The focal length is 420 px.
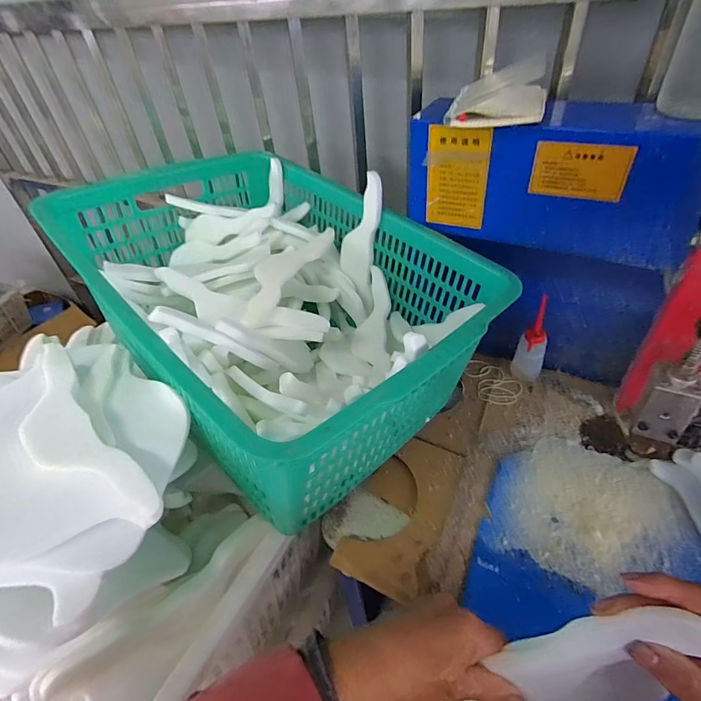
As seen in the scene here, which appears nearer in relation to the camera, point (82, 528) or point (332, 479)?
point (82, 528)

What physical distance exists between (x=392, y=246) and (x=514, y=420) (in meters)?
0.364

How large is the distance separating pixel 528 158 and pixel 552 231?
0.097 m

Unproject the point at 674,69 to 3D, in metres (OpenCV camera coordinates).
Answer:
(0.340, -0.295, 0.435)

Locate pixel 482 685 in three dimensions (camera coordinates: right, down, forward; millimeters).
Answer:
(99, 253, 314)

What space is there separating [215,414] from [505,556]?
1.461ft

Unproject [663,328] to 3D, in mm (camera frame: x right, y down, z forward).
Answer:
(265, -19, 352)

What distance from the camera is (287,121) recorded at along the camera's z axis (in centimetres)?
82.6

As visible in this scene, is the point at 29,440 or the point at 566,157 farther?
the point at 566,157

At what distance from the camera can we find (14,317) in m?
1.542

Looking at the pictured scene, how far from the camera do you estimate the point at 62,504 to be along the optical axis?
1.242 ft

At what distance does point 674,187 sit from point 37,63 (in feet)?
4.194

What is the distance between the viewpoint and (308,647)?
0.990 feet

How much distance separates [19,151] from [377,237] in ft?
4.074

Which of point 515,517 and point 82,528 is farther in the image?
point 515,517

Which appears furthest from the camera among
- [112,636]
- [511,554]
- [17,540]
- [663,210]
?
[511,554]

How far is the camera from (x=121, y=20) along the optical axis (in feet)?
2.544

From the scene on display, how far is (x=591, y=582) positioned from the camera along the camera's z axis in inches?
20.73

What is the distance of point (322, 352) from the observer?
2.085 ft

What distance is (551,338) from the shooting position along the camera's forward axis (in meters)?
0.771

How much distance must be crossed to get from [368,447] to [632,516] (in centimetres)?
39.8

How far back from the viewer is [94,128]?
1.023 meters

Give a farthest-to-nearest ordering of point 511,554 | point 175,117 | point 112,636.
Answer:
point 175,117, point 511,554, point 112,636
